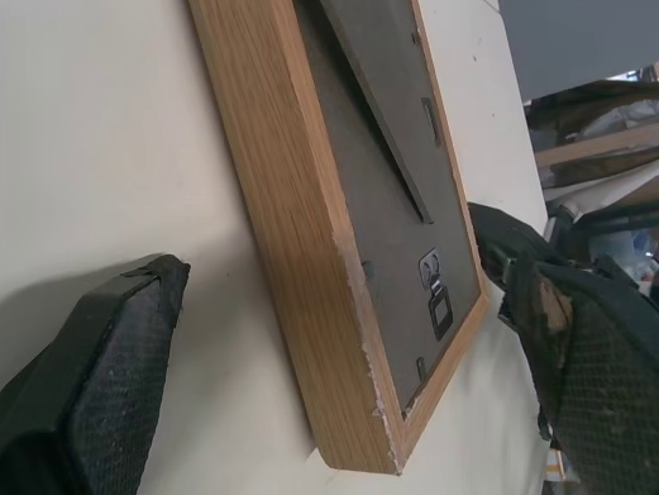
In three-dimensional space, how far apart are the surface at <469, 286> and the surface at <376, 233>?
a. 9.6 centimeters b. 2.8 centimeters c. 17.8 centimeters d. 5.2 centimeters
a
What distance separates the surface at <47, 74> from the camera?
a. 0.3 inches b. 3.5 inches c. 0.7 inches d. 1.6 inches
b
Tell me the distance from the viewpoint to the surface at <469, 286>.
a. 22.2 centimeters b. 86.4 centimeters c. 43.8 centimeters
a
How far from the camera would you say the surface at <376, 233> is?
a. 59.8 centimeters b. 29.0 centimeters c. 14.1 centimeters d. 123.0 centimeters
c
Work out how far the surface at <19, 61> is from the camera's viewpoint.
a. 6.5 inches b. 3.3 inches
b
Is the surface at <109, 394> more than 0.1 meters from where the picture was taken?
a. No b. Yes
a
